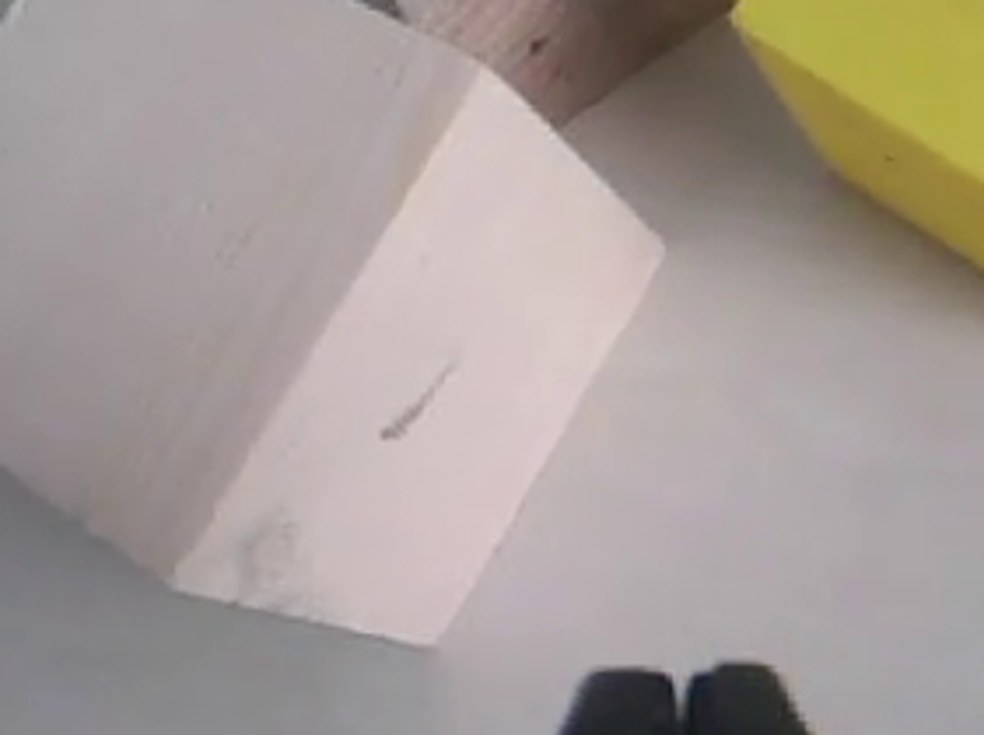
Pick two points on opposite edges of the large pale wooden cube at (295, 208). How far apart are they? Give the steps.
True size ≈ 8.0 cm
Edges: (92, 528), (408, 32)
Size in pixels = √((408 − 92)² + (528 − 32)²) = 588 px
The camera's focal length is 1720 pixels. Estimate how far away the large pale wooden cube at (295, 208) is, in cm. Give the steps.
Distance from the camera = focal length × true size / size in pixels = 1720 × 8.0 / 588 = 23.4 cm
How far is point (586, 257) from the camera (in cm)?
28.1
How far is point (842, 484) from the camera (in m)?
0.281
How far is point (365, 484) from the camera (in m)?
0.256
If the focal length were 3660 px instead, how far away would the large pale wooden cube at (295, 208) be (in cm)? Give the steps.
Distance from the camera = focal length × true size / size in pixels = 3660 × 8.0 / 588 = 49.8 cm
